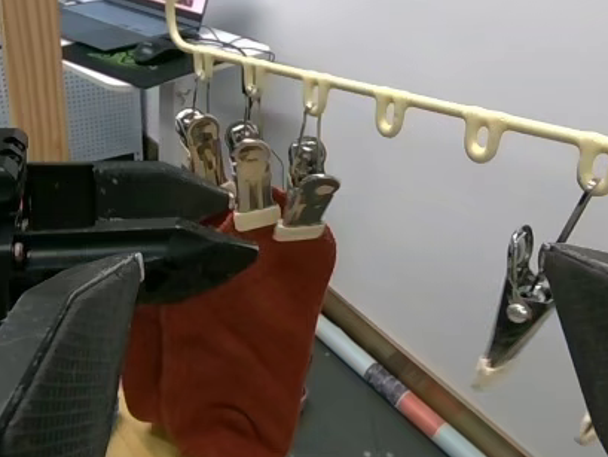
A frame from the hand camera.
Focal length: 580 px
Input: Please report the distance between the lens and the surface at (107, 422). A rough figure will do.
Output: approximately 9 cm
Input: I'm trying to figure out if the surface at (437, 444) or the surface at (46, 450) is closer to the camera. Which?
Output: the surface at (46, 450)
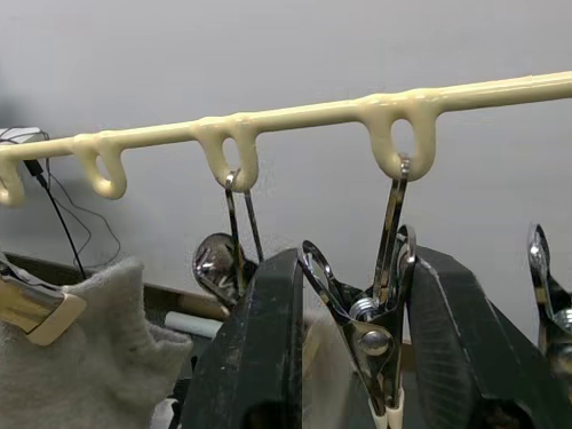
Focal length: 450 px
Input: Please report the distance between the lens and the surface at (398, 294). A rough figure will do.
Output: approximately 10 cm
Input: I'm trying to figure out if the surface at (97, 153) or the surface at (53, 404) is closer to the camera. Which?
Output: the surface at (97, 153)
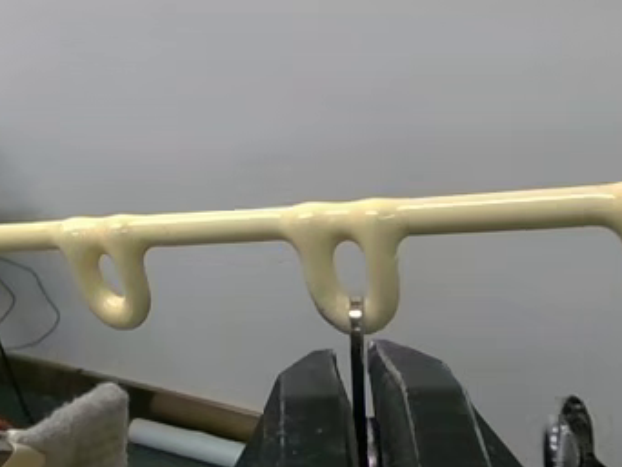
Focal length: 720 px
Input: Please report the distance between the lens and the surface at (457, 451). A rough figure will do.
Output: approximately 7 cm
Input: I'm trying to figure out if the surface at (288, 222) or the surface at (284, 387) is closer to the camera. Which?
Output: the surface at (284, 387)
